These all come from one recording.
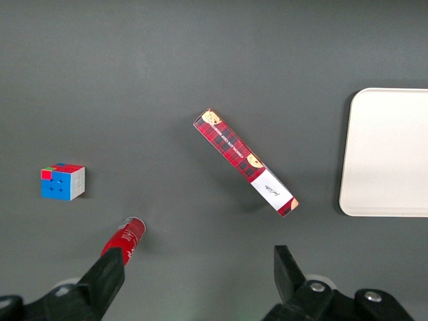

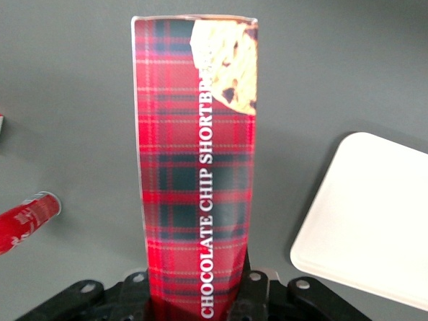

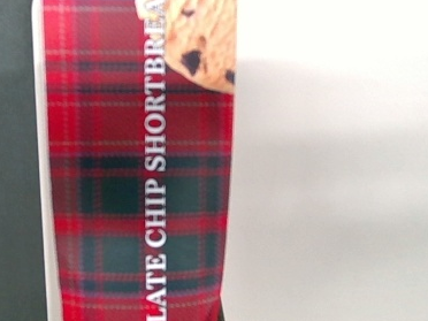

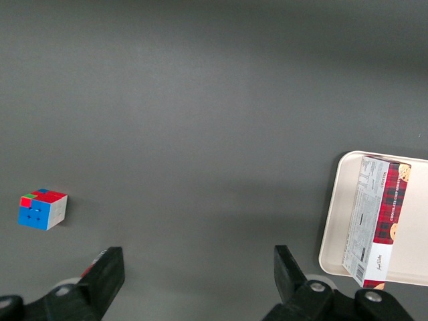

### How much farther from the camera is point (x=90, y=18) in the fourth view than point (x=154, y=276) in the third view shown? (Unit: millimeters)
386

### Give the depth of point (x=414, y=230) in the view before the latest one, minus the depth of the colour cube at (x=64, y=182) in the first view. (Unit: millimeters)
-151

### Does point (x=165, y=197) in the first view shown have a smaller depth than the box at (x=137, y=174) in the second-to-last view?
Nope.

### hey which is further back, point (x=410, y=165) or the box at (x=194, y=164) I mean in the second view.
point (x=410, y=165)

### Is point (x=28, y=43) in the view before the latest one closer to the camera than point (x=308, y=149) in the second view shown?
Yep.

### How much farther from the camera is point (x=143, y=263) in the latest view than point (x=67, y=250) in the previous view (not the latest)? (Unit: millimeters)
464

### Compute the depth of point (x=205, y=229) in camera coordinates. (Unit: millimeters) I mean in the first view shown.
567

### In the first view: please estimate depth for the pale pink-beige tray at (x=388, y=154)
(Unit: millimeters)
530

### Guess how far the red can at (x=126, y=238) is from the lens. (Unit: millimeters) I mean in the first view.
477

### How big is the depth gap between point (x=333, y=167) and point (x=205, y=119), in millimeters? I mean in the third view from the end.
359

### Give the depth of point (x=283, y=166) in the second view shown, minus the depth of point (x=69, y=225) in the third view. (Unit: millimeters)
367

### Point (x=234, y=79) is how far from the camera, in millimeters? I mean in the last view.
494

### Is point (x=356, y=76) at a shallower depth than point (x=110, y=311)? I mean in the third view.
Nope.

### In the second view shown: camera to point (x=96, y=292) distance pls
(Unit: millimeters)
109

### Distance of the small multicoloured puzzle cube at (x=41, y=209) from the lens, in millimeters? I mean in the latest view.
483

